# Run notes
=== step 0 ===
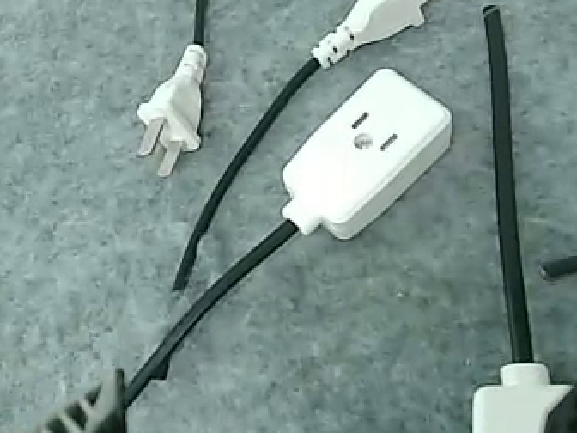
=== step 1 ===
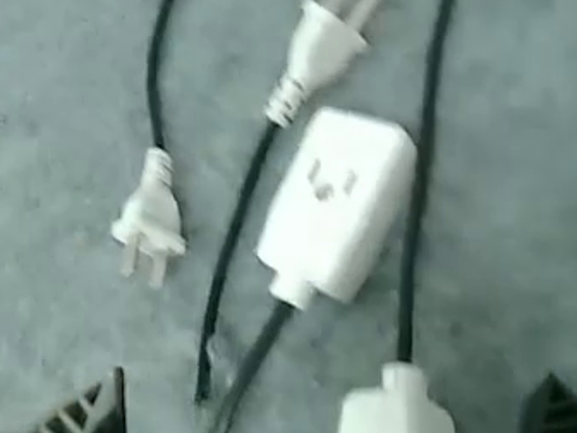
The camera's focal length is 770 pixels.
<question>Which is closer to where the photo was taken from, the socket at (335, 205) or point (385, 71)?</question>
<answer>the socket at (335, 205)</answer>
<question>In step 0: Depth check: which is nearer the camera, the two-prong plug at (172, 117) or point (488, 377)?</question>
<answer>point (488, 377)</answer>
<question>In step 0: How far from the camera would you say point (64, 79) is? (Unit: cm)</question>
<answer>approximately 31.2 cm</answer>
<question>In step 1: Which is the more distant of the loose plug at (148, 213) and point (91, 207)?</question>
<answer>point (91, 207)</answer>
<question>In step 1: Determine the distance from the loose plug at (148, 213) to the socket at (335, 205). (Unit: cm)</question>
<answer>approximately 7.2 cm</answer>
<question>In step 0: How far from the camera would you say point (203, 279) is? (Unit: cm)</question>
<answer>approximately 26.0 cm</answer>
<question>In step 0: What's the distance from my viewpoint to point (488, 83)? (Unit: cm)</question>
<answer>approximately 27.4 cm</answer>
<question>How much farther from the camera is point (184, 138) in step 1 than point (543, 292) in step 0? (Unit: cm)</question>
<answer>5.3 cm</answer>
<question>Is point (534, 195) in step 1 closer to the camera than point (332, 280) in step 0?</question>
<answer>yes</answer>
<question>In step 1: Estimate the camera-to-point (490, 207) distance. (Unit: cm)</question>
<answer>approximately 22.2 cm</answer>
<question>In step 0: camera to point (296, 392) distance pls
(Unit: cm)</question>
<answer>approximately 23.8 cm</answer>
